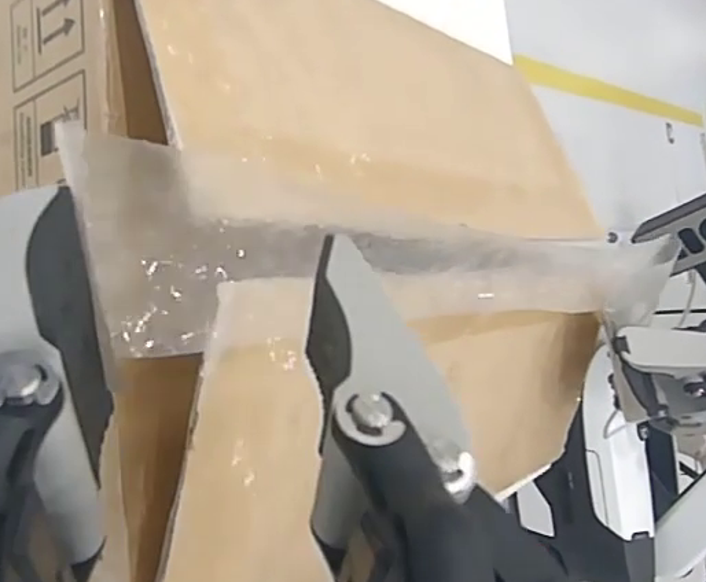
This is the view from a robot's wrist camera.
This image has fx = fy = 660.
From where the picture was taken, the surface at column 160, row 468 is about 18 cm away.
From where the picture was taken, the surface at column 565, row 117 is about 291 cm away.
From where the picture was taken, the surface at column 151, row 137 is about 19 cm away.
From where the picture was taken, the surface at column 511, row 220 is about 33 cm away.
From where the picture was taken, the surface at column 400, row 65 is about 29 cm away.
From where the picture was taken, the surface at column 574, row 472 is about 199 cm away.
